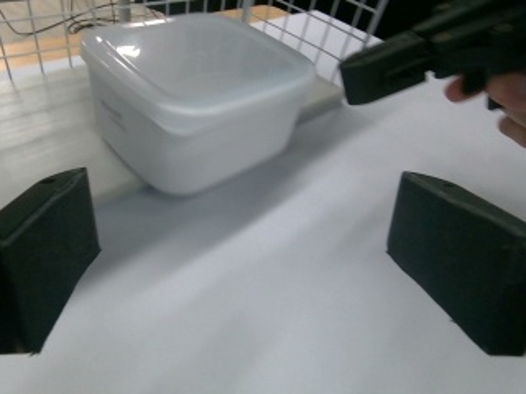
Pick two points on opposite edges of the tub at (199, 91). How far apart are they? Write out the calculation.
Real span ~ 13.8 cm
Edges: (95, 119), (312, 82)
Apparent span = sqrt((312 - 95)**2 + (119 - 82)**2) = 220 px
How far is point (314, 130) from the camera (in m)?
0.324
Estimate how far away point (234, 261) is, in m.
0.209
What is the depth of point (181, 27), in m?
0.245
